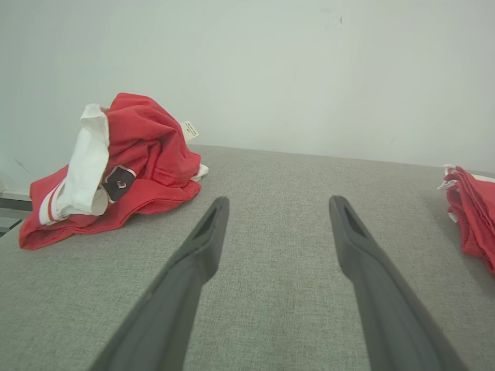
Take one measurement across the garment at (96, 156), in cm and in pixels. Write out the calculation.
Actual size ~ 11.3 cm
Opposite edges: (82, 115), (120, 226)
Size in pixels = sqrt((120 - 82)**2 + (226 - 115)**2) = 117 px
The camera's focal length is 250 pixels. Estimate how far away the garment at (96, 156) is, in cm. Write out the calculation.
Distance from the camera = focal length * actual size / size in pixels = 250 * 11.3 / 117 = 24.1 cm
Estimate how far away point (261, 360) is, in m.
0.17
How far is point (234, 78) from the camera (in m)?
0.56
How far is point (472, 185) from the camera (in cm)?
26.9
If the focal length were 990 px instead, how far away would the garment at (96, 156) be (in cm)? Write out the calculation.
Distance from the camera = focal length * actual size / size in pixels = 990 * 11.3 / 117 = 95.6 cm
